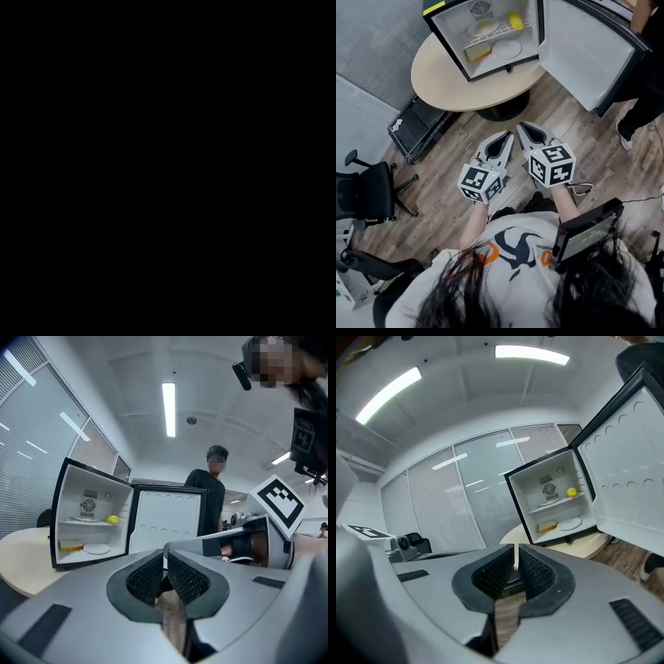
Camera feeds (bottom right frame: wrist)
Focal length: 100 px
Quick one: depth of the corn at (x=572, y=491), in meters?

0.40

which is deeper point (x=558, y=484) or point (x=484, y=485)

point (x=484, y=485)

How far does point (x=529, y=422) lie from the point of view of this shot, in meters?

1.66

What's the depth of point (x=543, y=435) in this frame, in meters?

1.64

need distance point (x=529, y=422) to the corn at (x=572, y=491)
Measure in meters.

2.07

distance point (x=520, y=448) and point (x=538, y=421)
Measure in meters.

0.90

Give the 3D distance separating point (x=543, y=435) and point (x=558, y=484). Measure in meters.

1.69

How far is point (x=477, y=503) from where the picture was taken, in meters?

1.57

